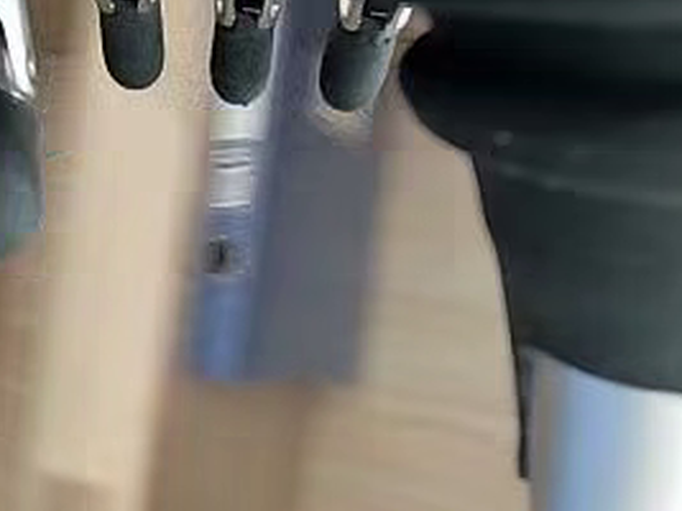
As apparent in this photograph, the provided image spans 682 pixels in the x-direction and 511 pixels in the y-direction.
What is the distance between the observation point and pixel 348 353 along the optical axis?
55.8 centimetres

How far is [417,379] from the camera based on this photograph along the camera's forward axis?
1.897ft

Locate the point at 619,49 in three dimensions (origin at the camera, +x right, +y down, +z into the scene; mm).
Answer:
(18, -13, 58)

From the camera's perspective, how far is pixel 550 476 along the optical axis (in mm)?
77

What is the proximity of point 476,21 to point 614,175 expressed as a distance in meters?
0.015

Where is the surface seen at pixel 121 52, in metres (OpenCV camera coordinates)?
(-0.050, -0.047, 0.178)

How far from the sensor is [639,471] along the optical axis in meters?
0.071

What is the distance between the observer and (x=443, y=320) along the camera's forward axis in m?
0.574

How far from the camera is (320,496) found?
589mm

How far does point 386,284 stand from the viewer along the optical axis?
22.98 inches

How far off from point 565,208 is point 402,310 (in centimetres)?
52.0

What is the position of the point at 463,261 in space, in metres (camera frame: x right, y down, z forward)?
(0.081, 0.005, 0.572)

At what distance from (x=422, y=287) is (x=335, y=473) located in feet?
0.491

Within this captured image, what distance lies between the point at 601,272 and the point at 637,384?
0.033 feet

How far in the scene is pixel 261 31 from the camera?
0.175 m

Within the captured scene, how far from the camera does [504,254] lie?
0.071 m
